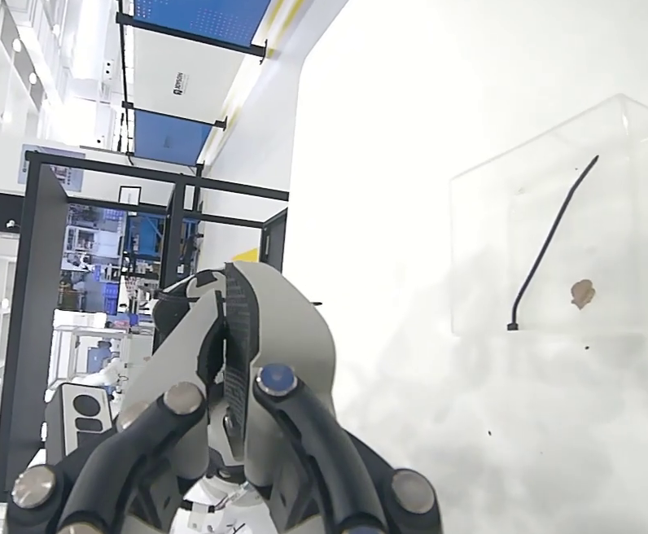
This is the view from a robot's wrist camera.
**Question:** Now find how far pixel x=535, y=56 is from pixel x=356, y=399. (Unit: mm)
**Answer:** 303 millimetres

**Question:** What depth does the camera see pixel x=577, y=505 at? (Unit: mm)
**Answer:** 204 millimetres

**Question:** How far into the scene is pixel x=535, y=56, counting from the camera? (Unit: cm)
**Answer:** 25.7 centimetres

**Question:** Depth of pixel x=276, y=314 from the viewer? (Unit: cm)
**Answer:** 9.8 centimetres

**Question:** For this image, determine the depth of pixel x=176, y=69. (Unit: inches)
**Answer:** 118.8 inches

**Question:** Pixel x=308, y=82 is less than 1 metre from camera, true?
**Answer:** yes

